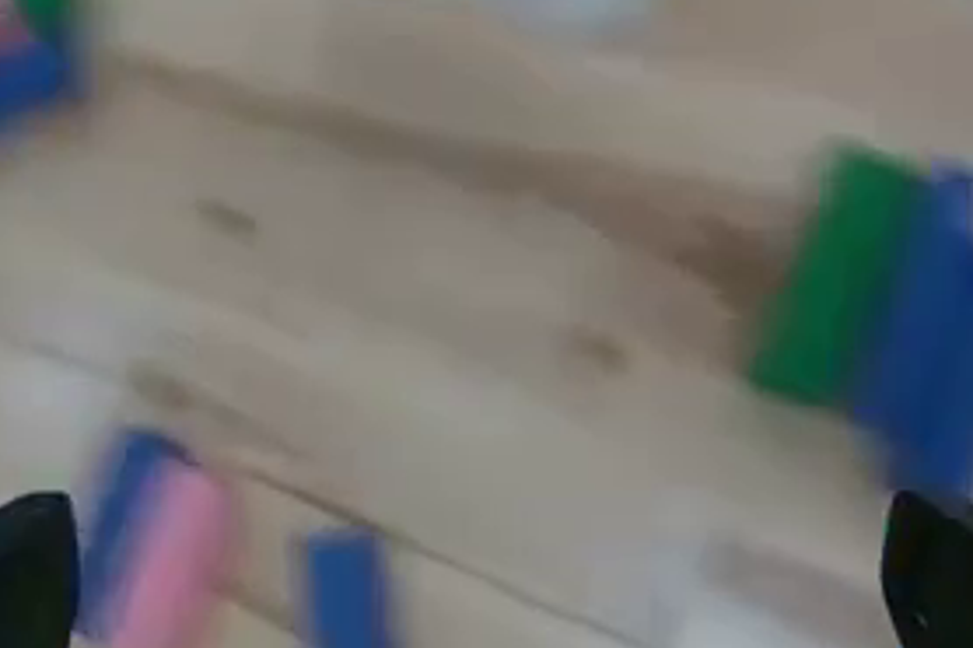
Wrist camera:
Suppose the green block seen at [820, 313] gets towed away from the pink bar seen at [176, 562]. Which side of the green block seen at [820, 313] is at the back, right or left? Answer: left
If this photo were rotated 90 degrees clockwise, would the blue block seen at [348, 576] be above or below the pink bar? Answer: below
If the arm is centered on the blue block seen at [348, 576] and needs to be centered on the green block seen at [820, 313], does it move left or right in the camera view? Answer: right
